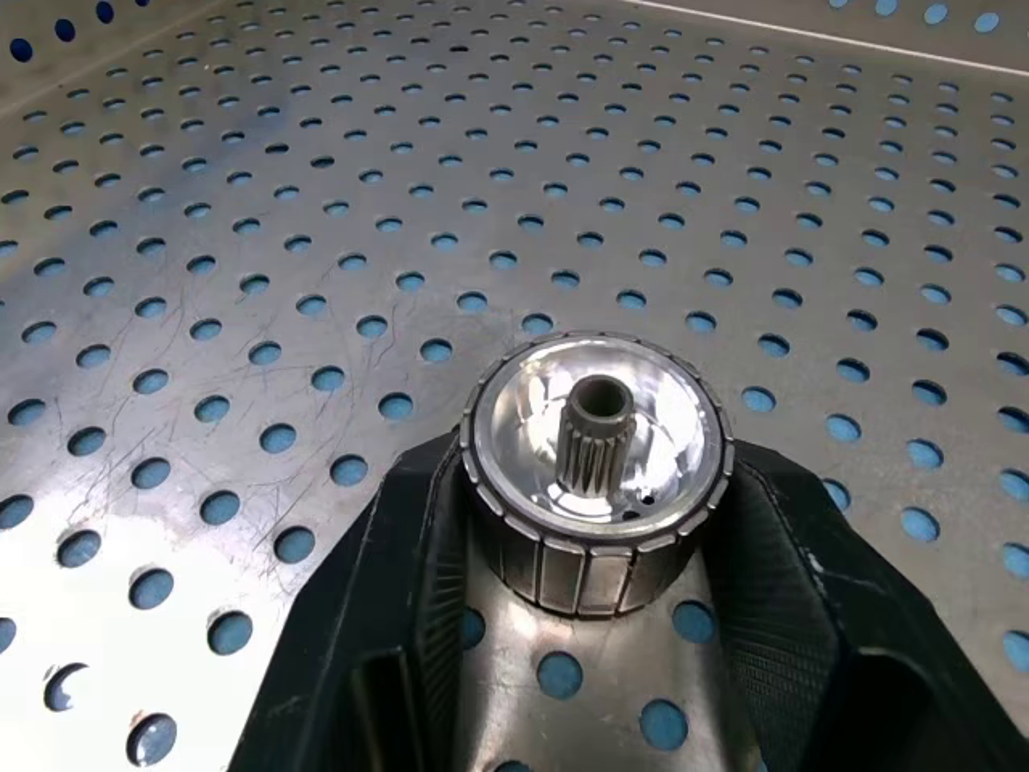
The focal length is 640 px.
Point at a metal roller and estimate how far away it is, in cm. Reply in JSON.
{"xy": [598, 443], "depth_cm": 8.1}
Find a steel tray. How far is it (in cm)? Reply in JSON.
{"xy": [241, 242], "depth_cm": 14.7}
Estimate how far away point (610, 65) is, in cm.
20.4
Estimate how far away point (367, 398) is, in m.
0.118
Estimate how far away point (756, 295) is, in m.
0.136
